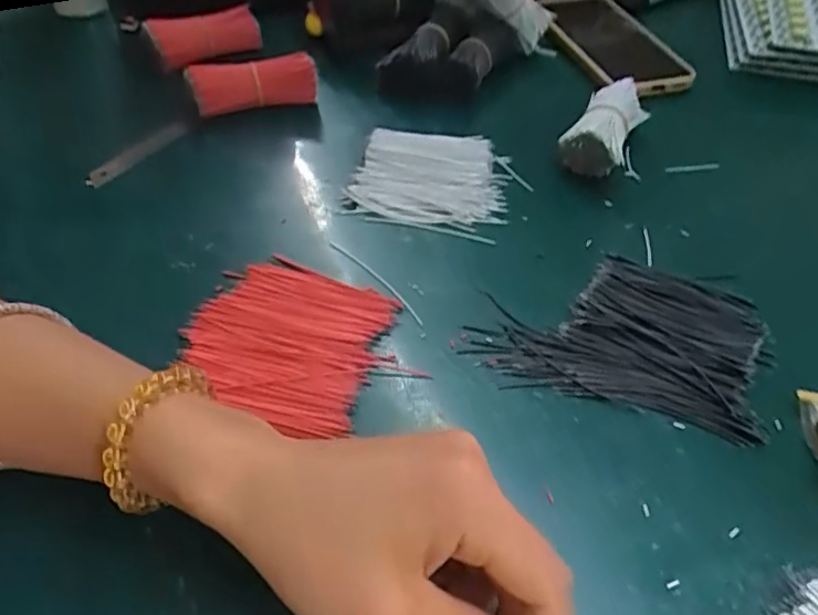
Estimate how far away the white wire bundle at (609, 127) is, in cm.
45.9
